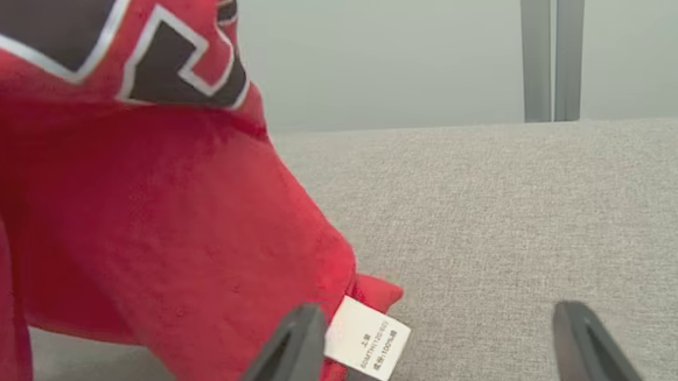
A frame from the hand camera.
**Depth reading at pixel (453, 36)?**
766 mm

**Guess how far pixel (504, 99) is from the lens.**
782 mm

**What depth would a depth sensor at the camera report for pixel (369, 334)?**
226 mm

**Depth estimate for pixel (582, 99), please.**
748 mm

**How far into the scene is pixel (62, 242), counting from the camera?**
197 mm

